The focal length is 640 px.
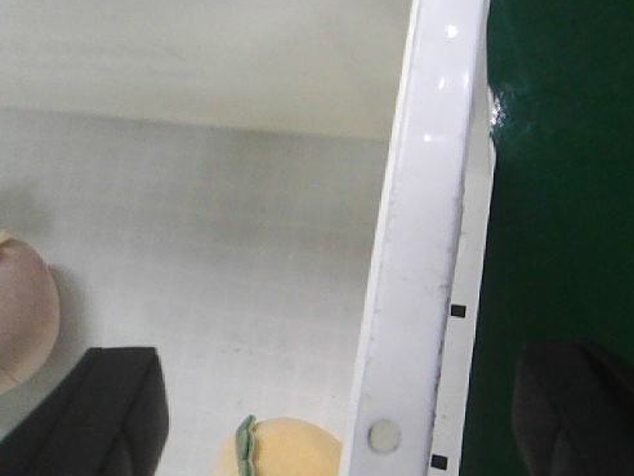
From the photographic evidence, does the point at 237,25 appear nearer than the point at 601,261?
Yes

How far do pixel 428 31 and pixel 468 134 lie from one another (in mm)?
25

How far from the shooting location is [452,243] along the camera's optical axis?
128 mm

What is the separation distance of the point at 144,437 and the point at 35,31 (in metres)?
0.277

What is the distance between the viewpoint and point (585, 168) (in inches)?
13.90

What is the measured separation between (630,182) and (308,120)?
0.600 feet

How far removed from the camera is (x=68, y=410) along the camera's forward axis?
97 millimetres

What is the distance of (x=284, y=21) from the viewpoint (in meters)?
0.255

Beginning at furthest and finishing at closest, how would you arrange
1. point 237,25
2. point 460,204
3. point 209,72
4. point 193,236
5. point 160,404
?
point 193,236
point 209,72
point 237,25
point 460,204
point 160,404

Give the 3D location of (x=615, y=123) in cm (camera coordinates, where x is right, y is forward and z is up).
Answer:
(16.8, 35.4, 6.5)

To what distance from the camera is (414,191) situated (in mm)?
132

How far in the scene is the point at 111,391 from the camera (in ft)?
0.330

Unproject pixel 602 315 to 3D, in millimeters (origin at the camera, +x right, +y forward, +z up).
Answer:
(153, 339, -41)

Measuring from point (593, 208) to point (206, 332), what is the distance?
230 millimetres

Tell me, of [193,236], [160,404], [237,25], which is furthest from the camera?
[193,236]

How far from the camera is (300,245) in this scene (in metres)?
0.377

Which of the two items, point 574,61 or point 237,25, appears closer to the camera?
point 237,25

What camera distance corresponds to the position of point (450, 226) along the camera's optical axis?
0.129 m

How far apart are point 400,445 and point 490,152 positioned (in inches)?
10.06

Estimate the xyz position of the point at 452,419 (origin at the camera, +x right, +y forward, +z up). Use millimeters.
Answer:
(71, 333, -95)

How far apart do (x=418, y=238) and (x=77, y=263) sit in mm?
332

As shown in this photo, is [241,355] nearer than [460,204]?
No

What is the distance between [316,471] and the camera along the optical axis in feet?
0.947
